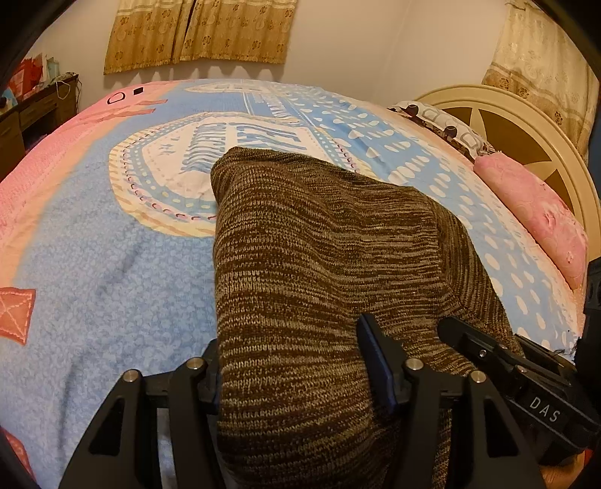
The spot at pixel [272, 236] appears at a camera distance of 94 millimetres.
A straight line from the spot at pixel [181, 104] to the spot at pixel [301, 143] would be 308 millimetres long.
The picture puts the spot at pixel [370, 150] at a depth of 328 millimetres.
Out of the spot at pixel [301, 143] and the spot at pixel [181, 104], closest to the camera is the spot at pixel [301, 143].
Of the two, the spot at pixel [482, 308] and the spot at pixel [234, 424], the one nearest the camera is the spot at pixel [234, 424].
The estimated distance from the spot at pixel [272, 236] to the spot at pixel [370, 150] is 310 millimetres.
